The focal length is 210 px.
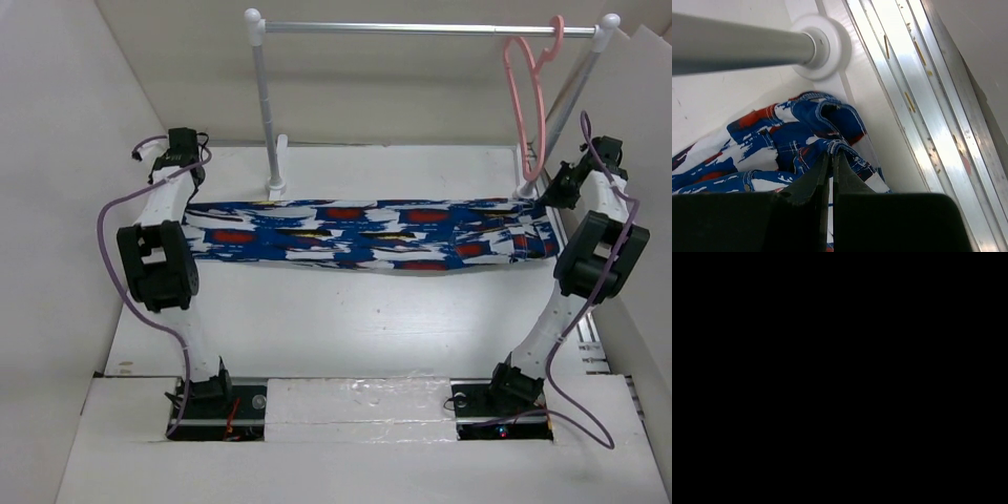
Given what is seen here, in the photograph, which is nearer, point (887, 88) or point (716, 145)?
point (887, 88)

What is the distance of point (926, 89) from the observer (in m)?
0.207

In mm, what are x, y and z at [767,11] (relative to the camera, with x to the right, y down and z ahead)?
(-77, -121, 214)

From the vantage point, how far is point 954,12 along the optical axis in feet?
0.465

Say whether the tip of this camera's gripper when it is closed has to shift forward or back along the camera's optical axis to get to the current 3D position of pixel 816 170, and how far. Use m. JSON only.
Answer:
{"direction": "back", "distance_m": 0.047}

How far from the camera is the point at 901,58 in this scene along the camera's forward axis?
20.2cm

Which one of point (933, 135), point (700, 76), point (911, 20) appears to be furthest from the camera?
point (700, 76)

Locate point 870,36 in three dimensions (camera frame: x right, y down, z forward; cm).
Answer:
(2.9, -8.7, 19.8)

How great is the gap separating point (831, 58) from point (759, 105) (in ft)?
0.379

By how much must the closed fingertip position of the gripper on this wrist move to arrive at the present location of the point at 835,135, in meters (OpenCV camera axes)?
(0.001, -0.012, 0.046)

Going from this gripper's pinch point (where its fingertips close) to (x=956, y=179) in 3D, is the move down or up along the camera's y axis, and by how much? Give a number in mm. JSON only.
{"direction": "down", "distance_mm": 39}

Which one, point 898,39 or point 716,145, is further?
point 716,145

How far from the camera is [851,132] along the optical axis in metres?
0.208

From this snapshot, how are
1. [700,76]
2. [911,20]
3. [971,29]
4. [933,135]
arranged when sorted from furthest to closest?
[700,76]
[933,135]
[911,20]
[971,29]

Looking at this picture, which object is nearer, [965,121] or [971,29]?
[971,29]

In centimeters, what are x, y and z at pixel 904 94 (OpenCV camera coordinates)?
(6.5, -3.3, 21.1)

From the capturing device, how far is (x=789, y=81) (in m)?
0.232

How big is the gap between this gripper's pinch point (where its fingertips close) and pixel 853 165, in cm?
2.3

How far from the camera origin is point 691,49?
84 millimetres

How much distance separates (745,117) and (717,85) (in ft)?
0.200

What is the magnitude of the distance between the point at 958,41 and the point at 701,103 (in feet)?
0.983

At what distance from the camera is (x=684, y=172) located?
28.2 centimetres

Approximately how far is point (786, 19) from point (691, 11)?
122 mm

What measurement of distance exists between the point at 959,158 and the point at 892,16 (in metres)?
0.159

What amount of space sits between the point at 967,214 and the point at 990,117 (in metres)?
0.120

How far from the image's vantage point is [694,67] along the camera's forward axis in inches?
3.50

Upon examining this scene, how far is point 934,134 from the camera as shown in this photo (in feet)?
0.716
